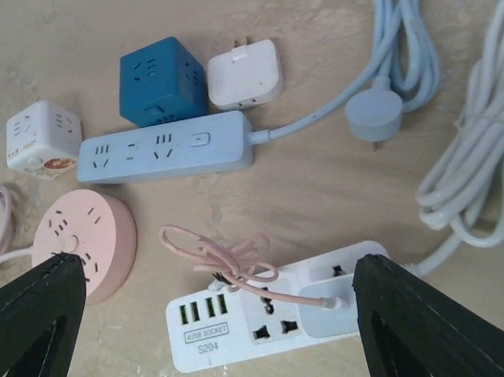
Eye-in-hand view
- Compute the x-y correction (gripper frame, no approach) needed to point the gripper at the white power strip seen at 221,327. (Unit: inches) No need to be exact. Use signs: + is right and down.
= [+0, +6]
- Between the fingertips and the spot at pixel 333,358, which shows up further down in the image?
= the spot at pixel 333,358
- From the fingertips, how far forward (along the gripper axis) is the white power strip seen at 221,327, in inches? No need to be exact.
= 4
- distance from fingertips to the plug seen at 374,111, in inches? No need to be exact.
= 8
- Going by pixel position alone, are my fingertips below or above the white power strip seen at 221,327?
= above
